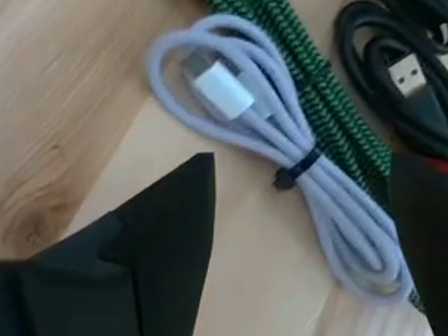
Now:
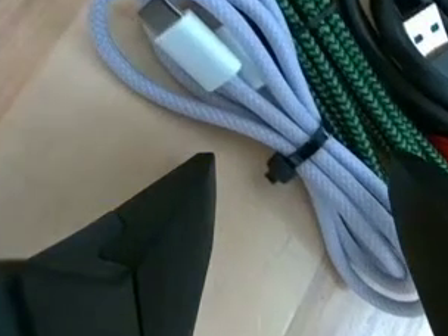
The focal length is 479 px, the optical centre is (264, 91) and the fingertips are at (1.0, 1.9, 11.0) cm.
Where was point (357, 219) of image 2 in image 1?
[346, 223]
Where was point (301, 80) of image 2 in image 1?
[300, 113]
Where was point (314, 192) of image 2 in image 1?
[310, 199]
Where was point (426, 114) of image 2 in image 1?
[411, 139]
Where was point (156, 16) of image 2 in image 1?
[194, 65]
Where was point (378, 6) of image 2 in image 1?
[369, 56]
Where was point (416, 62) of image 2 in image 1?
[397, 98]
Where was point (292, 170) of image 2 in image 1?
[293, 180]
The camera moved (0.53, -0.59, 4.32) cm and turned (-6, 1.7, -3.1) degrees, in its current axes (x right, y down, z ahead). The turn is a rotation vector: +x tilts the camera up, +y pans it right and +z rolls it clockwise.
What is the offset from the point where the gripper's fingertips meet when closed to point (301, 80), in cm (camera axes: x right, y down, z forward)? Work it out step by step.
Same point in image 1: (300, 113)
Lens distortion: too large to triangulate
Depth by eye ≈ 11.3 cm
Right of the camera = (x - centre x) * depth / focal length = (301 - 264) * 11.3 / 479 = 0.9 cm
Down from the camera = (y - centre y) * depth / focal length = (80 - 91) * 11.3 / 479 = -0.3 cm
From the fingertips = (right, down, depth) - fingertips = (0.9, -0.3, 11.3) - (1.0, 1.9, 11.0) = (-0.1, -2.2, 0.3) cm
Is that point where the fingertips would close? no
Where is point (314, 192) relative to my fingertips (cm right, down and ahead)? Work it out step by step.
Same point in image 1: (310, 199)
Lens distortion: small
Corrected for the turn = (310, 199) rotated by (6, -1.7, 3.1) degrees = (291, 149)
Parallax in y = 149 - 192 = -43 px
Pixels from centre = 149 - 91 = 58 px
Depth = (focal length * move down - pixels from centre * move ahead) / parallax = (479 * (-0.59) - 58 * 4.32) / (-43) = (-282.61 - 250.56) / (-43) = -533.17 / (-43) = 12.4 cm
Right of the camera = (x - centre x) * depth / focal length = (314 - 264) * 12.4 / 479 = 1.3 cm
Down from the camera = (y - centre y) * depth / focal length = (192 - 91) * 12.4 / 479 = 2.6 cm
From the fingertips = (right, down, depth) - fingertips = (1.3, 2.6, 12.4) - (1.0, 1.9, 11.0) = (0.3, 0.7, 1.4) cm
Is that point where the fingertips would close? maybe
